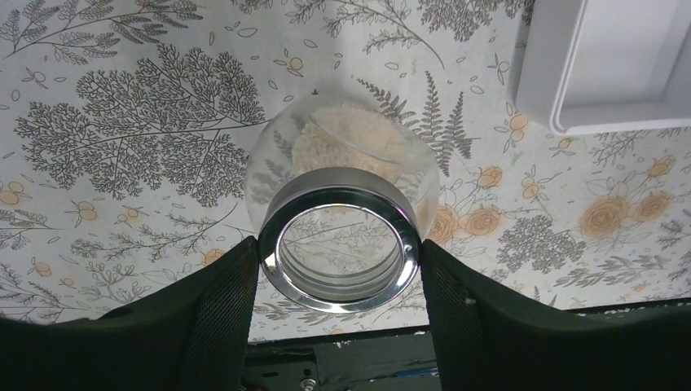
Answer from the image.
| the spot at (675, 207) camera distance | 294 millimeters |
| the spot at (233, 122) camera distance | 224 millimeters |
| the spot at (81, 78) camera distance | 203 millimeters |
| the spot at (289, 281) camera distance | 148 millimeters |
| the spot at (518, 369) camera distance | 64 millimeters |
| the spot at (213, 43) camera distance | 201 millimeters |
